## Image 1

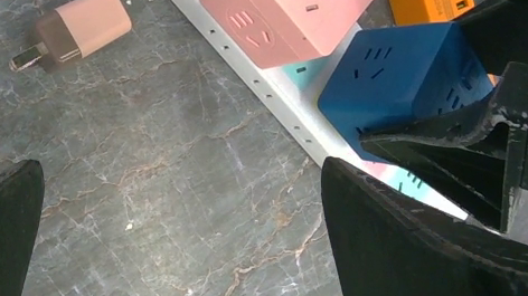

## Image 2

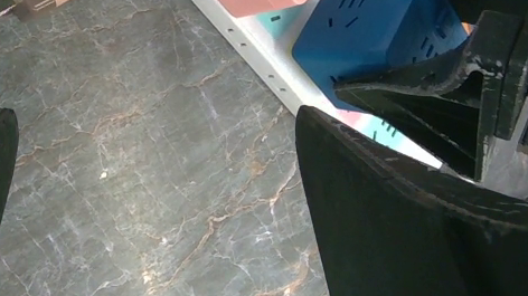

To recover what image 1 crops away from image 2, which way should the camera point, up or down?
down
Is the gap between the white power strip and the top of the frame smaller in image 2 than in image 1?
yes
